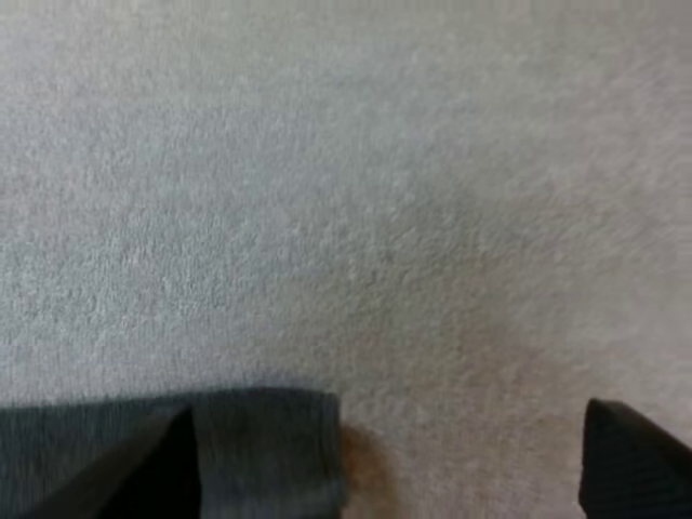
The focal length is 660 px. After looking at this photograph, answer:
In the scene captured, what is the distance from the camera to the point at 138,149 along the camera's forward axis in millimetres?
338

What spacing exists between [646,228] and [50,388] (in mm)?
303

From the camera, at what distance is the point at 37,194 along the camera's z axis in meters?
0.327

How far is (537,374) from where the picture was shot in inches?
12.49

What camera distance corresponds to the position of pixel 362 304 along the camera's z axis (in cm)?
32.1

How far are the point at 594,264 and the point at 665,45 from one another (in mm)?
151

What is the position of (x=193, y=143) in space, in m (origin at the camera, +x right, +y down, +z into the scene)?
(-0.083, -0.065, 0.342)

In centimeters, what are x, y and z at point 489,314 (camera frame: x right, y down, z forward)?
(6.7, 2.2, 32.5)

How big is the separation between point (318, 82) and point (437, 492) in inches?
8.65

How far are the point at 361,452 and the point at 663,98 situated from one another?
0.262 m

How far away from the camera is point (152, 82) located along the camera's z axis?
35.2 centimetres

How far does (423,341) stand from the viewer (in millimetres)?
317

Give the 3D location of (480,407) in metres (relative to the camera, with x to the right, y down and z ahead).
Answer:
(0.059, 0.064, 0.309)

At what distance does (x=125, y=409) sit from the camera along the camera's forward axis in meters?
0.290

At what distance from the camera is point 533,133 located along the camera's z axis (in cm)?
36.3

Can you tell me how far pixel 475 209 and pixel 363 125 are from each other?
0.075m

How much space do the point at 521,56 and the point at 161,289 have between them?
237mm

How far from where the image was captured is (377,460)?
0.972 ft
